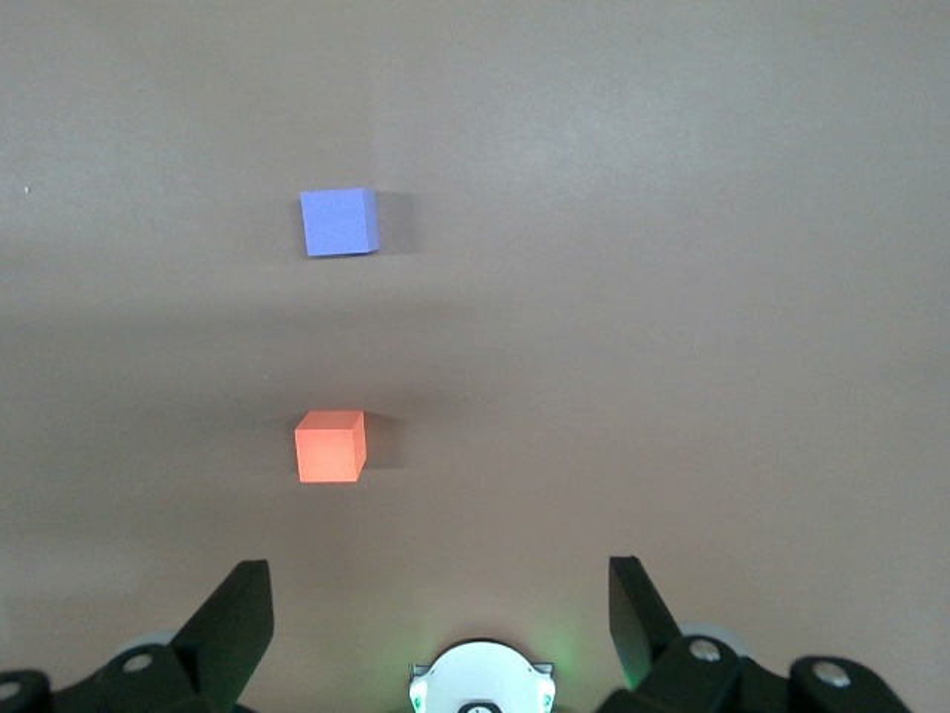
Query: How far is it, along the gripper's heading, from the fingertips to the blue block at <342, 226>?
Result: 405 millimeters forward.
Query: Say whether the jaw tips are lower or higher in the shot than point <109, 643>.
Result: Higher.
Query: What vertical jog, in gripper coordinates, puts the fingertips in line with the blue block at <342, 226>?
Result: 140 millimeters up.
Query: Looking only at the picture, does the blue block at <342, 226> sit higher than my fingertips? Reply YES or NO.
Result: YES.
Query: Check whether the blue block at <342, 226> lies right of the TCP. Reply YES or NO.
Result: NO
